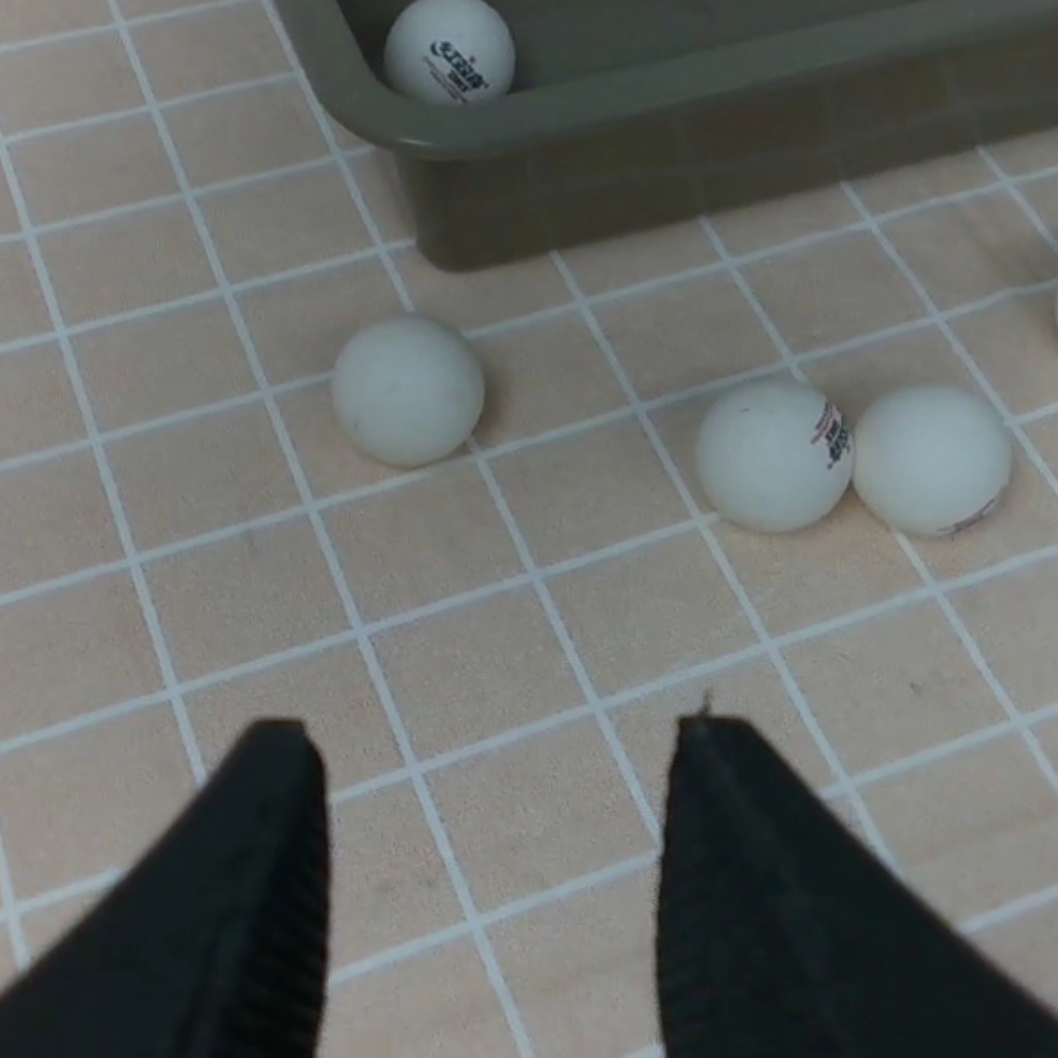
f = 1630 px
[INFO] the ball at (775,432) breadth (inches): 1.5
